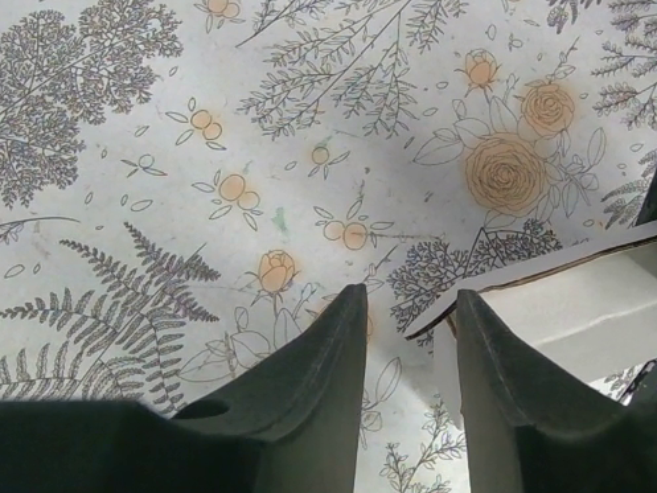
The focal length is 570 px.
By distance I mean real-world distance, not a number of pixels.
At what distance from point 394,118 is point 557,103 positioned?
8.2 centimetres

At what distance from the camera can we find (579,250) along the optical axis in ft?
0.535

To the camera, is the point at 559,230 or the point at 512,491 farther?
the point at 559,230

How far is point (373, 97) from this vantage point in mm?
276

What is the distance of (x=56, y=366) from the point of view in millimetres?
266

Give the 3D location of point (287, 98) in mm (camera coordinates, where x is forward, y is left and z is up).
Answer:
(279, 19, 71)

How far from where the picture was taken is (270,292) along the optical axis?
10.40 inches

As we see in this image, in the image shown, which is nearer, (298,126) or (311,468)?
(311,468)

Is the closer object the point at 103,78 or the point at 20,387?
the point at 20,387

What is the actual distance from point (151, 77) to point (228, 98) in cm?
3.8

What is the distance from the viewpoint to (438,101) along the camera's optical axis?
27.3cm

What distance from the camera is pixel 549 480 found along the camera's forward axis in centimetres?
4.9

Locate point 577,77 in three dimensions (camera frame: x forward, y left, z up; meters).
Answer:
(0.269, -0.126, 0.086)

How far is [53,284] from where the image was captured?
0.893 feet

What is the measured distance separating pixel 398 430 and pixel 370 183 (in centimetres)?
11.3

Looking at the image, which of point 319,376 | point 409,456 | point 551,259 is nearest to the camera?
point 319,376

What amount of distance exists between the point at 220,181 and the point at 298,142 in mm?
40

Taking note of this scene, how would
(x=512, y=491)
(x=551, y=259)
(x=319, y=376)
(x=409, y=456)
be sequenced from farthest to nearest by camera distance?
(x=409, y=456)
(x=551, y=259)
(x=319, y=376)
(x=512, y=491)

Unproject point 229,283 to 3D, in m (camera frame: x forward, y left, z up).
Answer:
(0.266, 0.043, -0.016)

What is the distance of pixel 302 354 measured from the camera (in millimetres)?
101

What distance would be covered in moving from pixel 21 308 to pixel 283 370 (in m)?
0.217

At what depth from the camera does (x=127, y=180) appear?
278 mm

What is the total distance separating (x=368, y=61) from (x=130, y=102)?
114 mm
